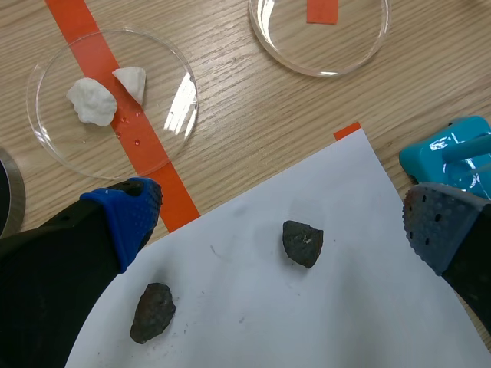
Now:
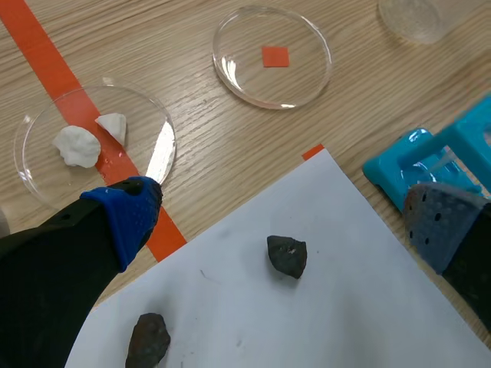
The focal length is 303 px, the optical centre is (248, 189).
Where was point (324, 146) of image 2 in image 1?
[360, 125]
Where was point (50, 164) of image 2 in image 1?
[64, 118]
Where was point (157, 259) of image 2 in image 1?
[169, 229]
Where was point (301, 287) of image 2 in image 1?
[311, 275]
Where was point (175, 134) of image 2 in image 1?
[197, 95]
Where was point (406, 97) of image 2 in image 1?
[469, 74]
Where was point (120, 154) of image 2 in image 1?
[138, 113]
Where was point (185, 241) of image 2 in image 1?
[198, 215]
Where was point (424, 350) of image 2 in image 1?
[426, 351]
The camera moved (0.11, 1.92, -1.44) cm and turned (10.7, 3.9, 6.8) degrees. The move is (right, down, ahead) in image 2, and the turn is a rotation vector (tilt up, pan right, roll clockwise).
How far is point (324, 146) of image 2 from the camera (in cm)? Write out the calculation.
In image 1: (360, 125)
Lens distortion: small
With the camera's turn undone = (360, 125) rotated by (-10.7, -3.9, -6.8) degrees = (330, 172)
Disparity in y = 172 - 146 = 26 px
Pixels from centre = 172 - 189 = -17 px
Depth = (focal length · move down - pixels from centre · move ahead) / disparity = (303 · 1.92 - (-17) · (-1.44)) / 26 = (581.76 - 24.48) / 26 = 557.28 / 26 = 21.4 cm
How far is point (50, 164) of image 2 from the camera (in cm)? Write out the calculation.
In image 1: (64, 118)
Lens distortion: small
With the camera's turn undone = (64, 118) rotated by (-10.7, -3.9, -6.8) degrees = (34, 198)
Disparity in y = 198 - 164 = 34 px
Pixels from centre = 198 - 189 = 9 px
Depth = (focal length · move down - pixels from centre · move ahead) / disparity = (303 · 1.92 - 9 · (-1.44)) / 34 = (581.76 - (-12.96)) / 34 = 594.72 / 34 = 17.5 cm
